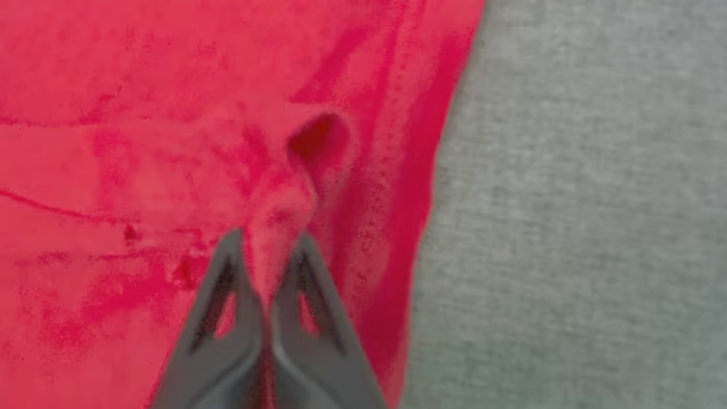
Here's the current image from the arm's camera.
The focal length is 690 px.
Work out how far the spot at x=86, y=97 is from the spot at x=90, y=285.
a) 7.9 cm
b) 15.0 cm
c) 4.2 cm
d) 2.2 cm
Answer: c
Is the spot at x=196, y=108 in excess of 7 cm from the lens?
a) Yes
b) No
Answer: a
Tell me the distance between the camera and the spot at x=90, y=285.
a) 1.7 cm
b) 6.6 cm
c) 12.8 cm
d) 3.4 cm
Answer: c
distance the spot at x=196, y=108 and the spot at x=530, y=318
a) 3.8 cm
b) 7.7 cm
Answer: b
Quick one: depth of the spot at x=530, y=318?
a) 13.0 cm
b) 27.4 cm
c) 57.6 cm
d) 121.3 cm
Answer: a
What's the depth of the spot at x=86, y=97 in this frame?
a) 14.1 cm
b) 6.4 cm
Answer: a
Find the depth of the spot at x=650, y=140.
a) 25.0 cm
b) 44.7 cm
c) 13.9 cm
Answer: c
